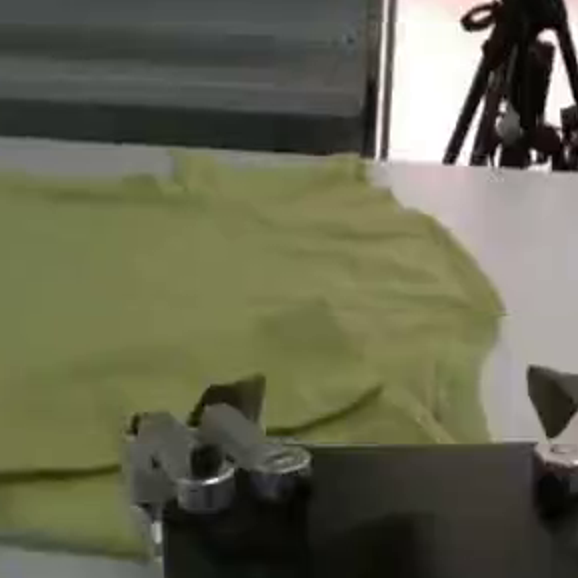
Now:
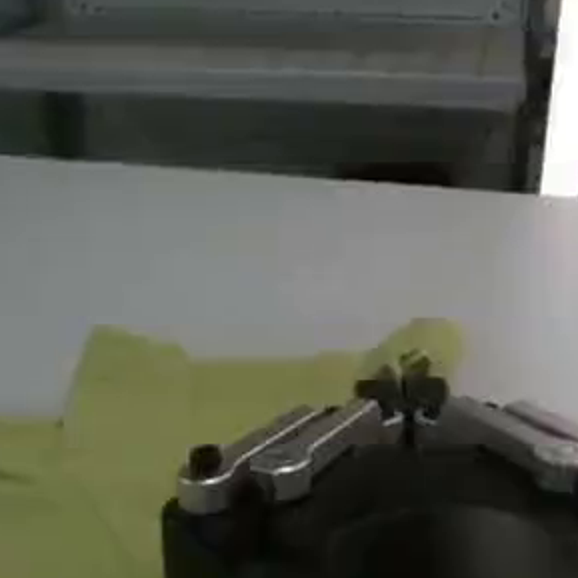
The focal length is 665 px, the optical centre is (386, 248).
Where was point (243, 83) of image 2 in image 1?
[118, 91]
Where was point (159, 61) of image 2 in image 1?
[39, 70]
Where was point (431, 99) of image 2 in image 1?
[284, 106]
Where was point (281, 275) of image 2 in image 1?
hidden
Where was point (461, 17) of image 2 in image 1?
[318, 41]
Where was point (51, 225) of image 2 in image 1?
out of view
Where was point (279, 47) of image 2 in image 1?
[152, 61]
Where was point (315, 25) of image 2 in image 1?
[187, 44]
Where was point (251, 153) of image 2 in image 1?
hidden
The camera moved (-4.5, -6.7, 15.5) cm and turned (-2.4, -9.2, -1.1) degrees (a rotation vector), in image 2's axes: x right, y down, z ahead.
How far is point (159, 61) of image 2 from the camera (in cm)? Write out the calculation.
Same point in image 1: (39, 70)
Lens distortion: small
Without the rotation = (39, 70) rotated by (2.4, 9.2, 1.1) degrees = (166, 47)
Disparity in y = 47 - 61 = -14 px
Pixels from centre = 47 - 248 = -201 px
Depth = (focal length × move down - pixels from centre × move ahead) / disparity = (665 × (-6.7) - (-201) × 15.5) / (-14) = (-4455.5 - (-3115.5)) / (-14) = -1340 / (-14) = 95.7 cm
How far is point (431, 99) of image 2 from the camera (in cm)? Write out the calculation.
Same point in image 1: (284, 106)
Lens distortion: small
Without the rotation = (284, 106) rotated by (2.4, 9.2, 1.1) degrees = (394, 77)
Disparity in x = 394 - 431 = -37 px
Pixels from centre = 394 - 386 = 8 px
Depth = (focal length × move right - pixels from centre × move ahead) / disparity = (665 × (-4.5) - 8 × 15.5) / (-37) = (-2992.5 - 124) / (-37) = -3116.5 / (-37) = 84.2 cm
